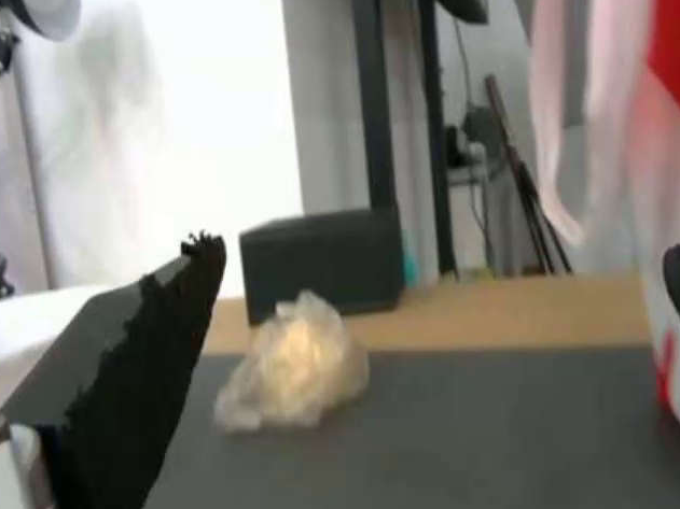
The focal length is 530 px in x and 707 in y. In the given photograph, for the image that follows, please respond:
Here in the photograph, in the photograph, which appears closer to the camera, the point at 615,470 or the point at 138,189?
the point at 615,470

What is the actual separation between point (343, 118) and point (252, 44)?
231 millimetres

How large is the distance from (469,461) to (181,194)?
71.8 centimetres

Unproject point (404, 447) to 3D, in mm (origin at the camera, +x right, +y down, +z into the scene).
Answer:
(46, 101, 363)

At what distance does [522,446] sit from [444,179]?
46.99 inches

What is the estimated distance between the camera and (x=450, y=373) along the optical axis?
45.8 cm

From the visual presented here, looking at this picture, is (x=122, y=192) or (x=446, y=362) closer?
(x=446, y=362)

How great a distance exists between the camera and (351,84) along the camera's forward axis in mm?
1054

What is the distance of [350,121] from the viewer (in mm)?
1051

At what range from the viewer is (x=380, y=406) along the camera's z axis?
42.8 cm

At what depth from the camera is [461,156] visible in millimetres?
2040

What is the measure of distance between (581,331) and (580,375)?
98 millimetres

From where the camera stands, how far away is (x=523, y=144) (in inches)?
113.02

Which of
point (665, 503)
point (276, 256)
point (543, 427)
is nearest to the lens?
point (665, 503)

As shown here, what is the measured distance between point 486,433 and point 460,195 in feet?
5.335

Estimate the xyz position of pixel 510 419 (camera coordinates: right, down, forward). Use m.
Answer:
(0.124, 0.090, 0.369)

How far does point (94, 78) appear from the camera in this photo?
96.4 cm

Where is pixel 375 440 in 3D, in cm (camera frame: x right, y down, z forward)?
(2.7, 10.2, 38.1)

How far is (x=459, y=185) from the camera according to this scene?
75.13 inches

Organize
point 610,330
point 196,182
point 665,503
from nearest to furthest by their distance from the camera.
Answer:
1. point 665,503
2. point 610,330
3. point 196,182

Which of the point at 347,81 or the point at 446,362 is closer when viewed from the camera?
the point at 446,362

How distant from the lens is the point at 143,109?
0.936m

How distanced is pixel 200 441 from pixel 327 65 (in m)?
0.651
